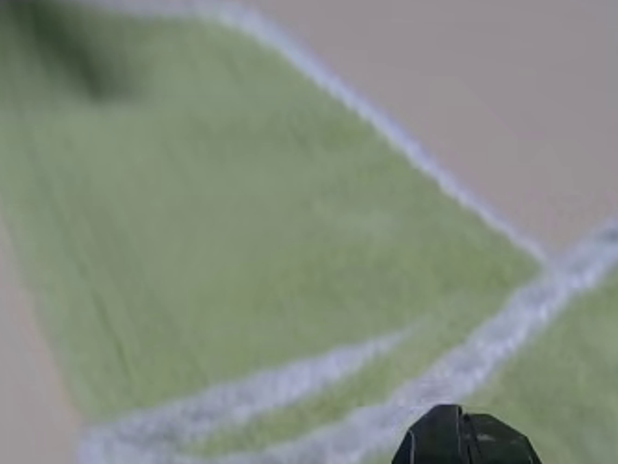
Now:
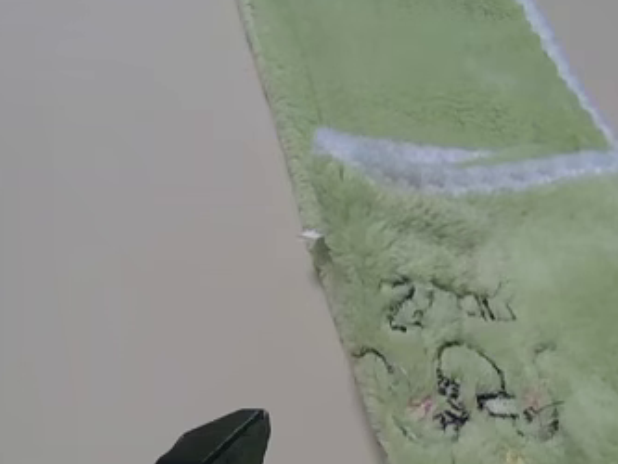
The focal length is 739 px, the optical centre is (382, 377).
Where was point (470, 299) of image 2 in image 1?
moved
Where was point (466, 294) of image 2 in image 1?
moved
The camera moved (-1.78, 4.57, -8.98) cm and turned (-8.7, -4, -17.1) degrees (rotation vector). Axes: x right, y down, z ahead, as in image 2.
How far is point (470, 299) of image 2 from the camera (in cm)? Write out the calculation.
Match in image 1: it moved, so can't triangulate
Estimated depth ≈ 19.7 cm
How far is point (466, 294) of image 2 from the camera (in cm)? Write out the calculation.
Match in image 1: it moved, so can't triangulate
Estimated depth ≈ 19.8 cm
